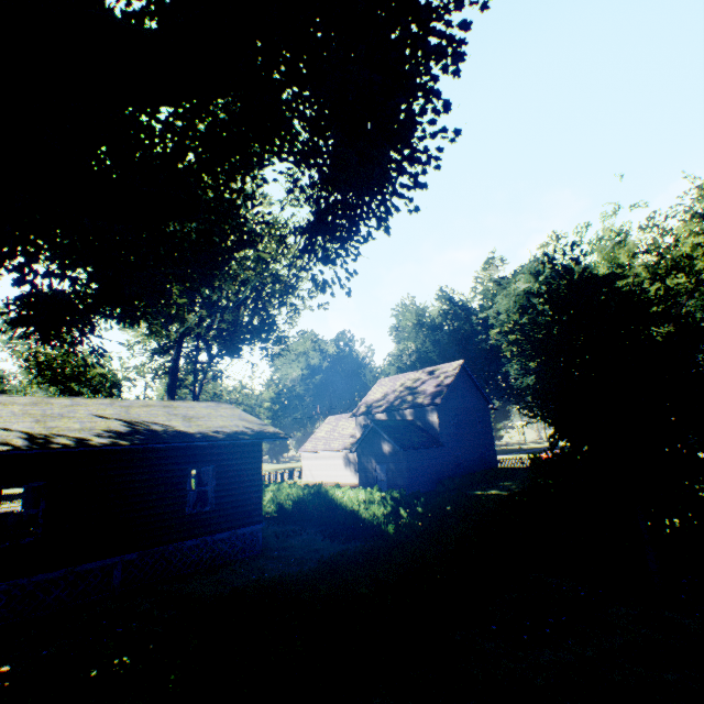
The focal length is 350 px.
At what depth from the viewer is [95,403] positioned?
15000mm

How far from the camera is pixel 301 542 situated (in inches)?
602

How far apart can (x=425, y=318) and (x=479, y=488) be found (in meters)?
48.4

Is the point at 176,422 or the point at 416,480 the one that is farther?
the point at 416,480

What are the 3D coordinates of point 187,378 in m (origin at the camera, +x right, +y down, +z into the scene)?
(-12.88, 2.11, 27.56)

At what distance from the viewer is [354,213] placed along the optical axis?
1374cm

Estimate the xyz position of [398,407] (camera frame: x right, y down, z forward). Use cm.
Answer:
(448, 532, 3372)

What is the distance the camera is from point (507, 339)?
70.4 m

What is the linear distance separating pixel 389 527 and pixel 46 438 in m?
12.6

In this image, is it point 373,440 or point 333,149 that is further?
point 373,440

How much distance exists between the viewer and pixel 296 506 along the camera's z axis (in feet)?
65.7

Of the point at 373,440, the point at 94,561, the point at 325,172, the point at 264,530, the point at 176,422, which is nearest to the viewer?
the point at 94,561

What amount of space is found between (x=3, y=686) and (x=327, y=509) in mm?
15469

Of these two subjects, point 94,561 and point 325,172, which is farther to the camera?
point 325,172

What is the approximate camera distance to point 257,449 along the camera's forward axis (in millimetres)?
15156

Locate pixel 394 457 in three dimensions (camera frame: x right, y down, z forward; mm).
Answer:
(3292, 8165, 27359)

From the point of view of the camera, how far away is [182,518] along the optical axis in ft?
41.2

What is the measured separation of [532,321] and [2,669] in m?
14.3

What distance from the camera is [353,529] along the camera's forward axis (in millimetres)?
16500

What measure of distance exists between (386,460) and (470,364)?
171 ft

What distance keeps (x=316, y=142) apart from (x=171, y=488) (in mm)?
13748

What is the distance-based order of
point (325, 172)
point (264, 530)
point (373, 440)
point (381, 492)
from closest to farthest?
1. point (325, 172)
2. point (381, 492)
3. point (264, 530)
4. point (373, 440)

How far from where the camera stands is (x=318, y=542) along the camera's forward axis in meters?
15.1
